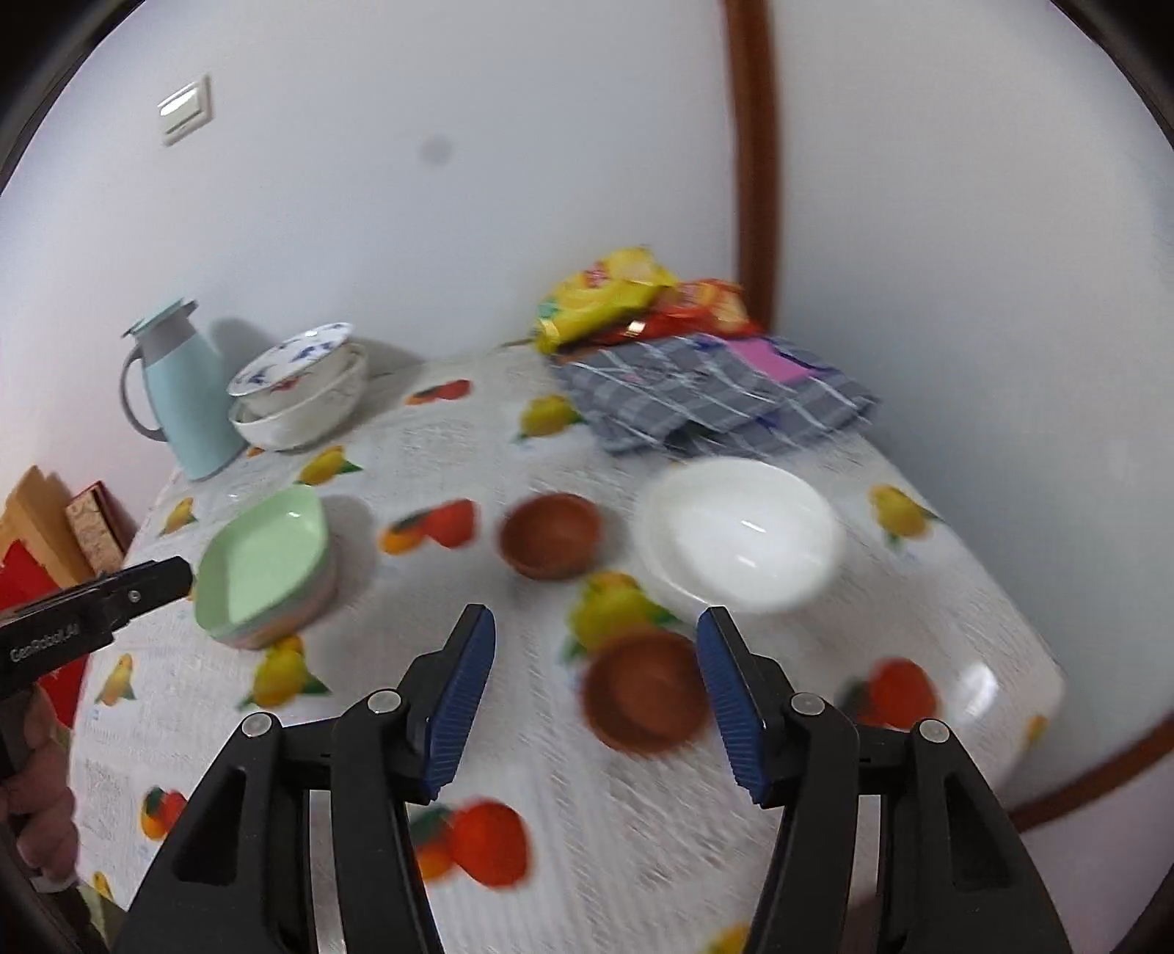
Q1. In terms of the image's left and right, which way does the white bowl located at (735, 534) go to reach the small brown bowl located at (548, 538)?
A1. Left.

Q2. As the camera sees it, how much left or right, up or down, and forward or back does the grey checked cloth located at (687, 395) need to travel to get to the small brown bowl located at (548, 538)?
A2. Left: 11.8 centimetres / down: 12.3 centimetres / back: 9.0 centimetres.

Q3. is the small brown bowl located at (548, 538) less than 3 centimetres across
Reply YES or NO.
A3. NO.

